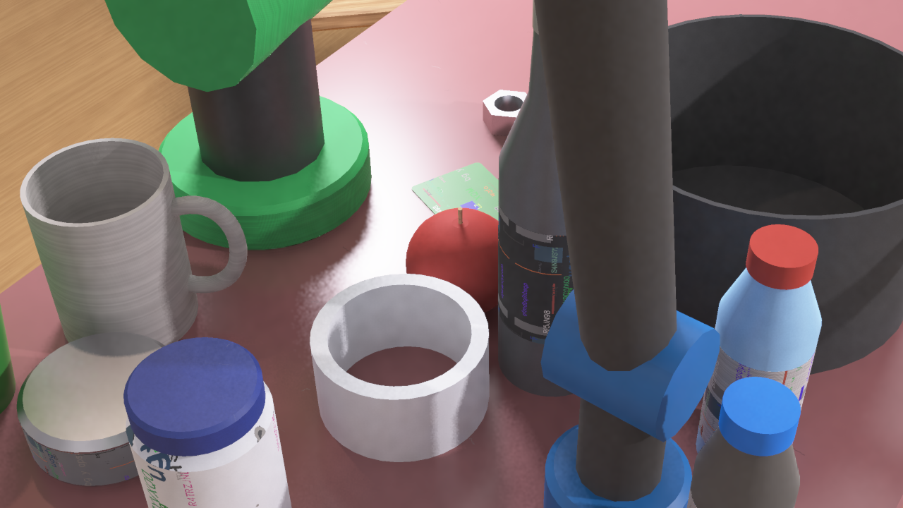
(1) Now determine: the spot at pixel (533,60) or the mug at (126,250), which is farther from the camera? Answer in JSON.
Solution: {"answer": "mug at (126,250)"}
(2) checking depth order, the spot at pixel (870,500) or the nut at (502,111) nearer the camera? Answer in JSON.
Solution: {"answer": "spot at pixel (870,500)"}
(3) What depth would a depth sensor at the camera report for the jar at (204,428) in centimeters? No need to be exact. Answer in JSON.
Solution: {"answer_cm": 49}
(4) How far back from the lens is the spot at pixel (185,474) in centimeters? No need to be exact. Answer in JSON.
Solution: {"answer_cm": 50}
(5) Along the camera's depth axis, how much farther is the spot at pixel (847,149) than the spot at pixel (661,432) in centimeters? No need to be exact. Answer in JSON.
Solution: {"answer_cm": 25}
